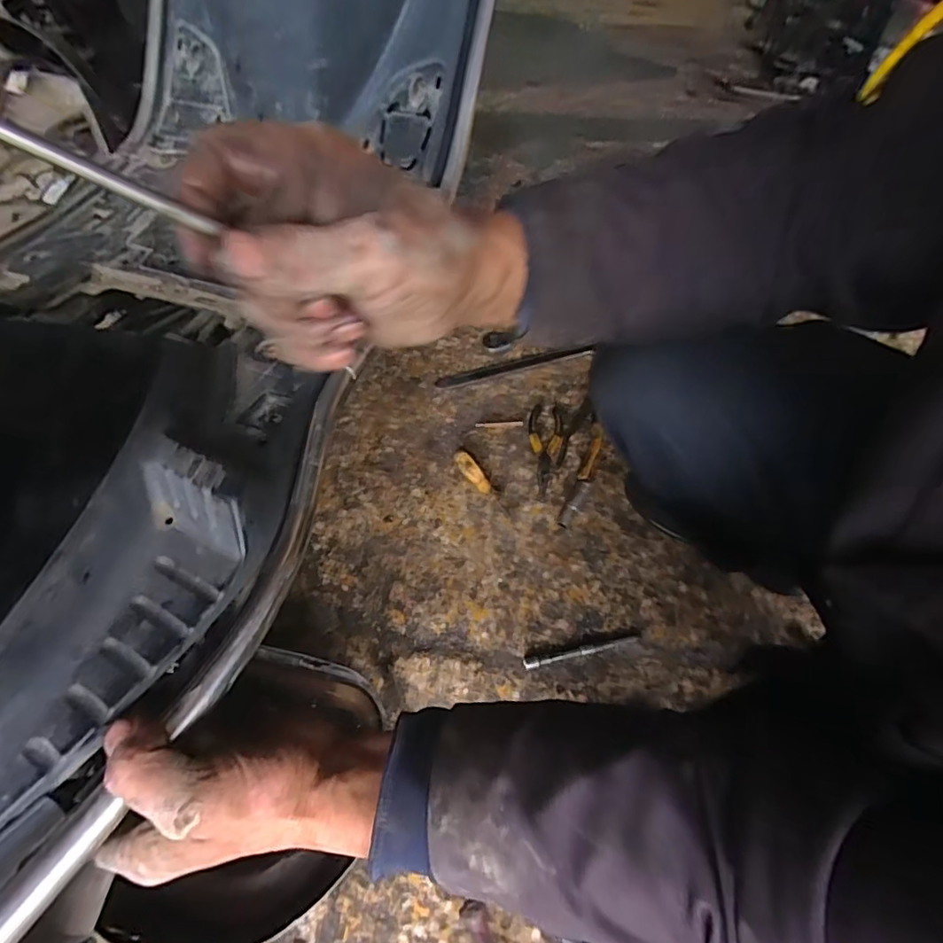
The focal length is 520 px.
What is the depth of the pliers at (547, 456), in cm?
79.5
